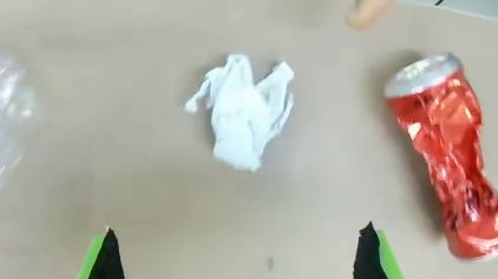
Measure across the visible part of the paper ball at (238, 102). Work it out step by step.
Actual span ≈ 5.1 cm
Opposite edges: (203, 82), (283, 129)
Span in pixels = √((283 - 203)² + (129 - 82)²) = 93 px
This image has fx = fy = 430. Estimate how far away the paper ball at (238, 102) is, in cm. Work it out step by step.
Distance from the camera = focal length · actual span / span in pixels = 430 · 5.1 / 93 = 23.6 cm
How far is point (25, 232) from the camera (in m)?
0.240
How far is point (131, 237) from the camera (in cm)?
24.7
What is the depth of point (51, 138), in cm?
24.0
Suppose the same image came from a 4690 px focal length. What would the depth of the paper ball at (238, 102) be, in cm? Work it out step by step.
Distance from the camera = focal length · actual span / span in pixels = 4690 · 5.1 / 93 = 257.2 cm
